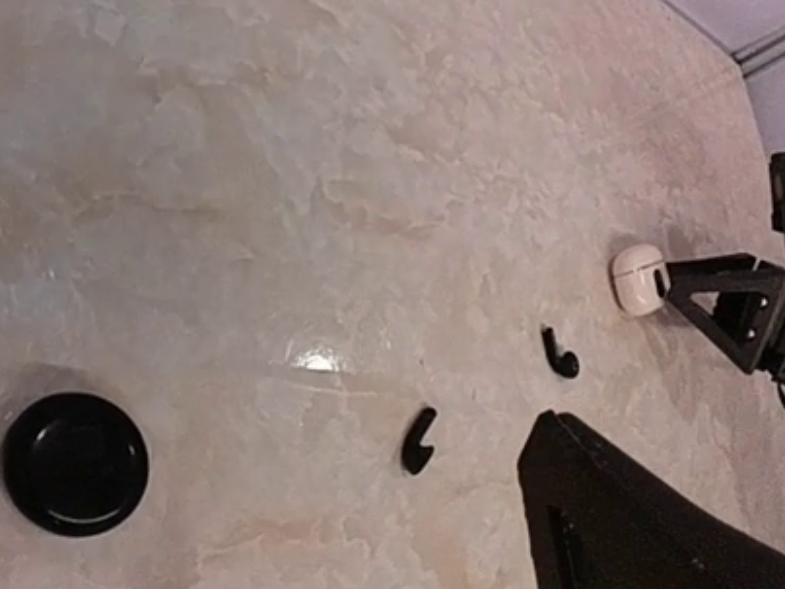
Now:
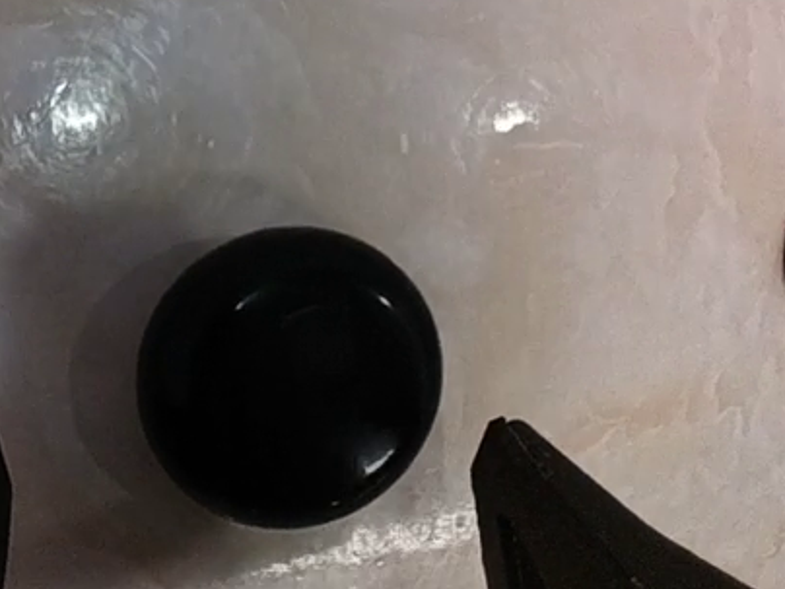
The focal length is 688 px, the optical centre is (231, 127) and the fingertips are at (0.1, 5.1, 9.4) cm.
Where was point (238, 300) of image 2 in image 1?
[50, 418]
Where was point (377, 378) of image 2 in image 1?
[114, 464]
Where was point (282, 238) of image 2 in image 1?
[75, 395]
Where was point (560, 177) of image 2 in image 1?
[232, 390]
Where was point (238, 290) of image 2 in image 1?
[52, 414]
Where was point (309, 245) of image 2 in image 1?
[87, 400]
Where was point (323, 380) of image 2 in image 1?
[88, 460]
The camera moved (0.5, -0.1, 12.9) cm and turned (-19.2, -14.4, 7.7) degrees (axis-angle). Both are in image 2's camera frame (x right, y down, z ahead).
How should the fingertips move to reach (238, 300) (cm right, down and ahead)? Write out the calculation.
Match in image 1: (50, 418)
Lens distortion: too large to triangulate
Depth by eye ≈ 9.6 cm
Right of the camera = (x - centre x) · depth / focal length = (238 - 231) · 9.6 / 688 = 0.1 cm
Down from the camera = (y - centre y) · depth / focal length = (300 - 127) · 9.6 / 688 = 2.4 cm
Offset = (right, down, depth) - fingertips = (0.1, 2.4, 9.6) - (0.1, 5.1, 9.4) = (0.0, -2.7, 0.2) cm
If I closed now, would that point be between the fingertips? no
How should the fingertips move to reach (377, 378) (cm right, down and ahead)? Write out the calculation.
Match in image 1: (114, 464)
Lens distortion: too large to triangulate
Depth by eye ≈ 9.8 cm
Right of the camera ≈ 2.2 cm
Down from the camera ≈ 3.8 cm
Offset = (right, down, depth) - fingertips = (2.2, 3.8, 9.8) - (0.1, 5.1, 9.4) = (2.1, -1.3, 0.4) cm
If I closed now, would that point be between the fingertips? maybe
